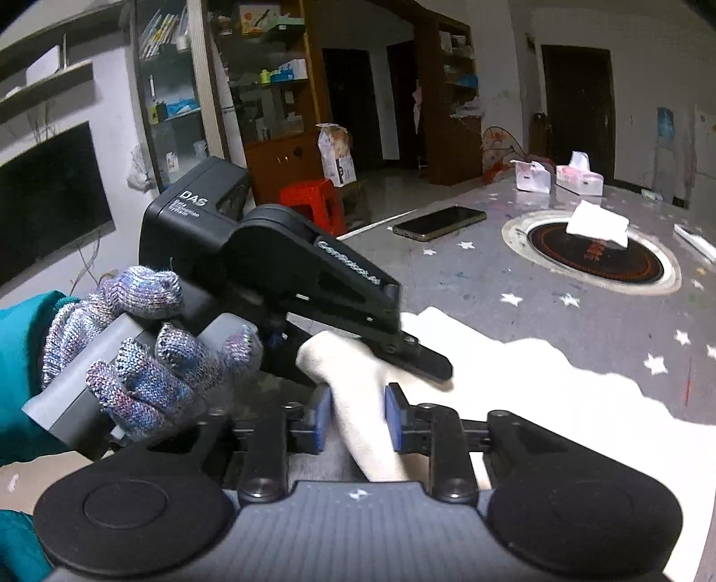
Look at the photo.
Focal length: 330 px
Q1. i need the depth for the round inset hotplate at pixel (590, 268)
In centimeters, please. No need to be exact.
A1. It's roughly 36 cm from the lens.

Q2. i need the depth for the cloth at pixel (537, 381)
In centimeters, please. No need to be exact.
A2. It's roughly 21 cm from the lens.

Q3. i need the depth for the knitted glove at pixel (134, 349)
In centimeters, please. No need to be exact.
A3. It's roughly 11 cm from the lens.

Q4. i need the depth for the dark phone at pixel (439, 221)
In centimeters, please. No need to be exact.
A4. It's roughly 52 cm from the lens.

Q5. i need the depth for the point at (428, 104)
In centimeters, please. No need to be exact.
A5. It's roughly 326 cm from the lens.

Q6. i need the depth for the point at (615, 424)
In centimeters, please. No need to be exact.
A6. It's roughly 16 cm from the lens.

